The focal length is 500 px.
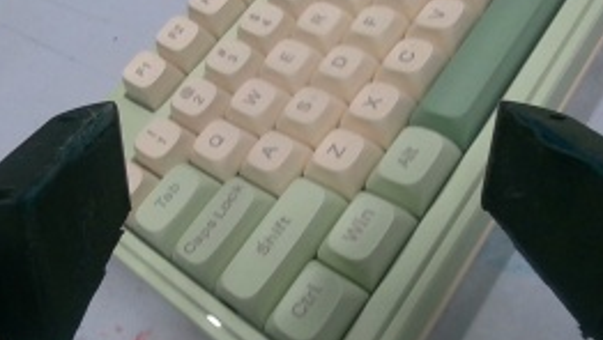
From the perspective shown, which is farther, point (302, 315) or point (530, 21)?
point (530, 21)

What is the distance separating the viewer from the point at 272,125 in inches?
6.33

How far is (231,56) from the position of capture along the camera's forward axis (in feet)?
0.566

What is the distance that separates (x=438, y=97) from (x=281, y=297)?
0.070 meters

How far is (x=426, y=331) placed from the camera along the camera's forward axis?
0.434 ft

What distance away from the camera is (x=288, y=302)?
4.88 inches

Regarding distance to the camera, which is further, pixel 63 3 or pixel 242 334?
pixel 63 3

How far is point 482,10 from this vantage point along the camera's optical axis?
160 millimetres

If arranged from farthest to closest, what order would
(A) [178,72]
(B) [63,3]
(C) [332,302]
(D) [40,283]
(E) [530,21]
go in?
(B) [63,3]
(A) [178,72]
(E) [530,21]
(C) [332,302]
(D) [40,283]

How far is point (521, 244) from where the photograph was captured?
97mm

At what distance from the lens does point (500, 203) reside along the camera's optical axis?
102mm

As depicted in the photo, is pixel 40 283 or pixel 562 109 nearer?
pixel 40 283

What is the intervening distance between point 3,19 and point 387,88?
302 millimetres

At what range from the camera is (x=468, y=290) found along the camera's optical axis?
0.140 m

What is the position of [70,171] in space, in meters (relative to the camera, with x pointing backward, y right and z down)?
(-0.081, -0.038, 0.000)

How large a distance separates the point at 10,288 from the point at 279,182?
0.084 metres

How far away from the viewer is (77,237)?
0.083m

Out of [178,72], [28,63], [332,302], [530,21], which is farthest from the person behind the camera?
[28,63]

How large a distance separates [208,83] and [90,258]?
0.093 metres

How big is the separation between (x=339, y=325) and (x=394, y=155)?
0.047 m

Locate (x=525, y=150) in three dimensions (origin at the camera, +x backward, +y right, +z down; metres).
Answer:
(-0.094, 0.041, -0.004)

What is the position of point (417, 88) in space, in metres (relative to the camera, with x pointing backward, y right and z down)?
(-0.148, 0.034, -0.024)

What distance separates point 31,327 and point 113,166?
1.39 inches
